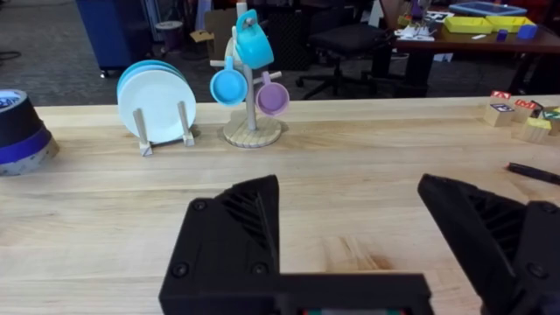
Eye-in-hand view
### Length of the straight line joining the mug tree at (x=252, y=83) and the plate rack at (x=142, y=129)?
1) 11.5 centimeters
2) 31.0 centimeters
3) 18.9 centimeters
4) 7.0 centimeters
3)

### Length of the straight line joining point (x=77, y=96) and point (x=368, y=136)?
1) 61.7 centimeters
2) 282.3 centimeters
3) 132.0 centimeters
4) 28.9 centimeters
2)

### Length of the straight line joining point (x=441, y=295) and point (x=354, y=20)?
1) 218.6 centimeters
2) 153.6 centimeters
1)

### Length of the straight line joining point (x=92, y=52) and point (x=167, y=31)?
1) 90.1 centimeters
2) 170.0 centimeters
1)

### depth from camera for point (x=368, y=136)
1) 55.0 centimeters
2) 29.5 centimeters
1)

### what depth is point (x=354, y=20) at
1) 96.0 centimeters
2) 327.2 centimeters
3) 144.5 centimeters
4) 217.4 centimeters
4)

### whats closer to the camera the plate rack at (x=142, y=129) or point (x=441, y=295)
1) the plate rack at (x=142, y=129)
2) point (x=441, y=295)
2)

